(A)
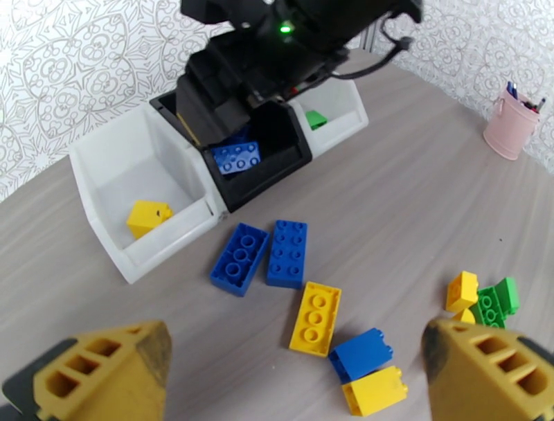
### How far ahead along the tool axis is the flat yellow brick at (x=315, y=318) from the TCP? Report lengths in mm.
Around 106 mm.

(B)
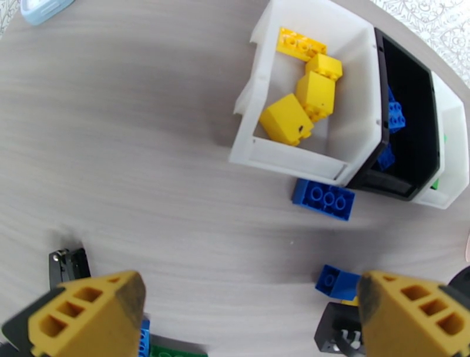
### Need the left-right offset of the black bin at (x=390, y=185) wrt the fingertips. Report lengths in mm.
Right 168 mm.

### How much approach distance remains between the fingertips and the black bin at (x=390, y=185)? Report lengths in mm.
Around 154 mm.

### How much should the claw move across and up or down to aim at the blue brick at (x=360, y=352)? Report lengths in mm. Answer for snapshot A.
Right 53 mm, then down 108 mm.

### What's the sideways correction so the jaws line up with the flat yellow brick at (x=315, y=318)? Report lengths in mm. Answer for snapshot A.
Right 22 mm.

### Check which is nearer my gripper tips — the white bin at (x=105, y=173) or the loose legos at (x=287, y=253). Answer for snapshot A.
The loose legos.

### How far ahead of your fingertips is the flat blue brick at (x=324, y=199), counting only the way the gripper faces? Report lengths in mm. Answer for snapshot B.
Around 139 mm.

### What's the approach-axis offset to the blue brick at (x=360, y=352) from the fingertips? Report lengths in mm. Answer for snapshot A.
Around 62 mm.

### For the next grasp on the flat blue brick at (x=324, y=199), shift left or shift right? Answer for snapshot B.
Right.

